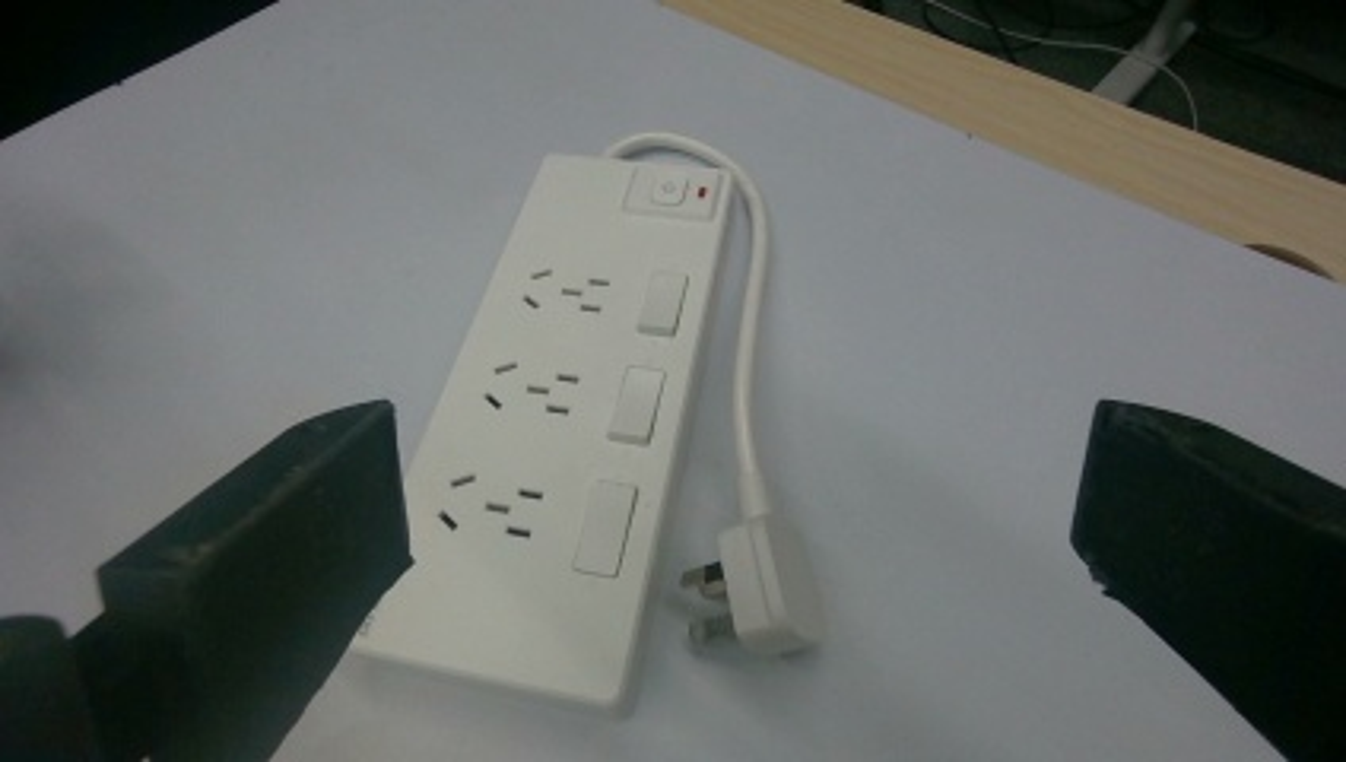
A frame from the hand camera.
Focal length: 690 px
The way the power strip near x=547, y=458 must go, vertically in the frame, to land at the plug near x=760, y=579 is down.
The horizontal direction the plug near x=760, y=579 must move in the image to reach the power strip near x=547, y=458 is left.
